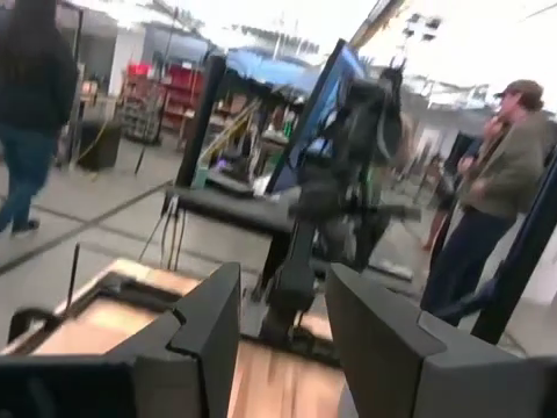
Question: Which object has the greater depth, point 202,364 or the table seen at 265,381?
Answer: The table seen at 265,381

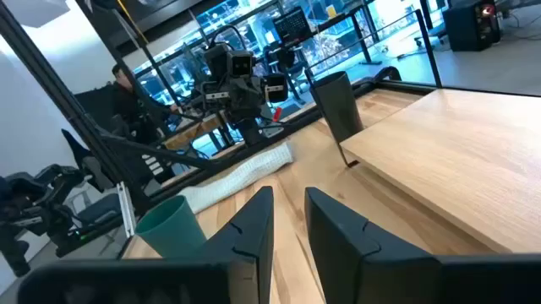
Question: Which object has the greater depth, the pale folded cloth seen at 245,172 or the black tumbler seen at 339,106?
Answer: The pale folded cloth

